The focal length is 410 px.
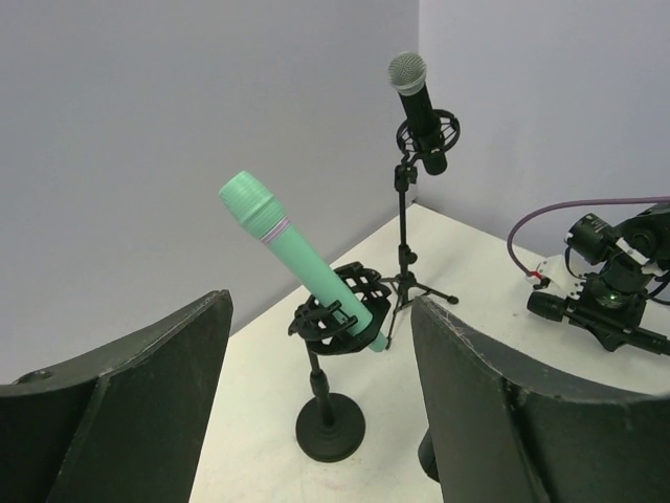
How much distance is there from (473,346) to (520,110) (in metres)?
0.842

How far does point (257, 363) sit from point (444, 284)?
0.408 m

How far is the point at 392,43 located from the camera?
2.687 feet

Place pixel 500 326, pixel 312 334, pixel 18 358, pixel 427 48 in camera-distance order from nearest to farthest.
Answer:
pixel 312 334, pixel 18 358, pixel 500 326, pixel 427 48

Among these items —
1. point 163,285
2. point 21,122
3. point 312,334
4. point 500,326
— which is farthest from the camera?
point 500,326

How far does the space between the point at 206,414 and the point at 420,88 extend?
1.741ft

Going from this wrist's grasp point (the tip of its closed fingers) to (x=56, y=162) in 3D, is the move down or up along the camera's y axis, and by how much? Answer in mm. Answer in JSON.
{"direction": "up", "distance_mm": 132}

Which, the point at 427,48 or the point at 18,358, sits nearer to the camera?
the point at 18,358

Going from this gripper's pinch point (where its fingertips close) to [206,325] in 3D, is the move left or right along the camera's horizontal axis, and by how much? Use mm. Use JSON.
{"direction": "left", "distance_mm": 33}

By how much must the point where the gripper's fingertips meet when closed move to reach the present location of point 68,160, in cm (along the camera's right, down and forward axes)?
(-32.6, -13.6, 36.0)

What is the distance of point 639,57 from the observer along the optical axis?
2.065 feet

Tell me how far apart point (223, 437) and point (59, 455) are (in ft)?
2.202

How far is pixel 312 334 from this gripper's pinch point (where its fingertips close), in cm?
26.8

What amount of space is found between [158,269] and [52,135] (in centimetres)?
24.7

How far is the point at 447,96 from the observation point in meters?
0.903

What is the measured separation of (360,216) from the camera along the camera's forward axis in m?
0.977

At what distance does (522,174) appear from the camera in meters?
0.869

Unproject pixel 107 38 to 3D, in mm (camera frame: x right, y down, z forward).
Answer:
(-269, -259, 484)

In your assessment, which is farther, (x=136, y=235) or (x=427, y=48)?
(x=427, y=48)

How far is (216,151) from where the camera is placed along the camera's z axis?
0.646 meters

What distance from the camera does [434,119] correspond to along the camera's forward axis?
614 millimetres

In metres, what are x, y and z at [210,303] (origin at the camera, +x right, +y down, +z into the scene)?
(-0.039, 0.015, 0.131)

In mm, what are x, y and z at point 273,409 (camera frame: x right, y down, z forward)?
(-99, 257, 689)

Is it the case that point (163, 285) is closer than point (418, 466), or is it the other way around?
point (418, 466)

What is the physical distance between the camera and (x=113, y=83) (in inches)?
19.98

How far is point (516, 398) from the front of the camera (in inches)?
2.52

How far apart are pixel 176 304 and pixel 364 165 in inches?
19.26
